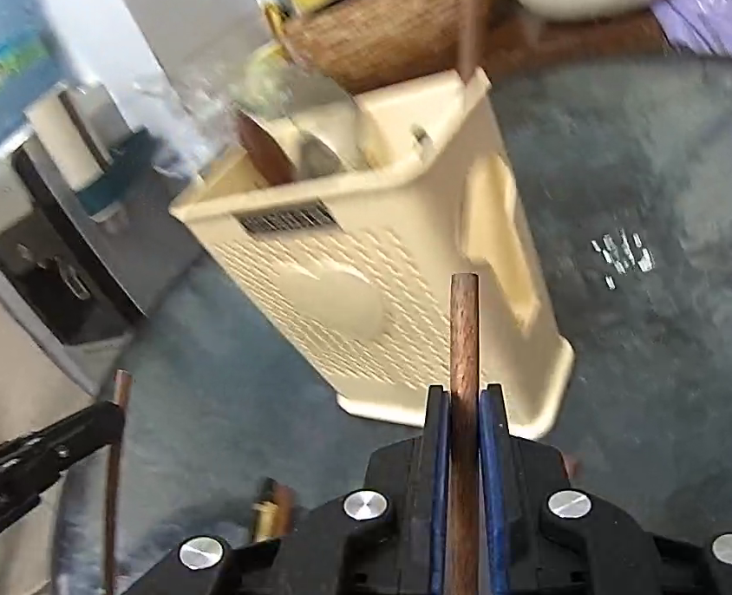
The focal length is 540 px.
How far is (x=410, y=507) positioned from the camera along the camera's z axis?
0.08 m

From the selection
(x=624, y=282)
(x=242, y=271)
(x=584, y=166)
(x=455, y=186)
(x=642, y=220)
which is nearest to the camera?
(x=455, y=186)

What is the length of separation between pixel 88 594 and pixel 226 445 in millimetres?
166

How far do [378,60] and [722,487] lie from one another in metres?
0.73

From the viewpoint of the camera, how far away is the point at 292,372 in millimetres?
379

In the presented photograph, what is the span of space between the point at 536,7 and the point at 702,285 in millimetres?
582

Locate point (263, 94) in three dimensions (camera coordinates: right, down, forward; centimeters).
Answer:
(-19.2, -35.4, 89.0)

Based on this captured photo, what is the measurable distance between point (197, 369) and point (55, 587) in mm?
234

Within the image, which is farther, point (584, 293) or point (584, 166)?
point (584, 166)

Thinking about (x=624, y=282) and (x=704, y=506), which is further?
(x=624, y=282)

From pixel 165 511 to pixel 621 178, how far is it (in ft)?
1.34

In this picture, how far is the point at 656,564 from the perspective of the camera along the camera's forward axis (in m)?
0.06

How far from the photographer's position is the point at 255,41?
1.12 meters

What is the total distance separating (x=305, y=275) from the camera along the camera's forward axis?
21.8 cm

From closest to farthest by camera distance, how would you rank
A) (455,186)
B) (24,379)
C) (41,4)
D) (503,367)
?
(455,186) → (503,367) → (41,4) → (24,379)

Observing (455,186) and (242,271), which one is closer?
(455,186)

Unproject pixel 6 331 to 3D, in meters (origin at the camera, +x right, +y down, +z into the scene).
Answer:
(-0.812, 0.089, 0.995)

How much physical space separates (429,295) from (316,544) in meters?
0.13

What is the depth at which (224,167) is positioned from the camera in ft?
0.87

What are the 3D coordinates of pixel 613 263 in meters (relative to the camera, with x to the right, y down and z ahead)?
(0.150, -0.020, 0.300)

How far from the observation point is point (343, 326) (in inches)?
9.47

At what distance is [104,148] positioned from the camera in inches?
32.58

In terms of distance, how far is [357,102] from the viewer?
224mm
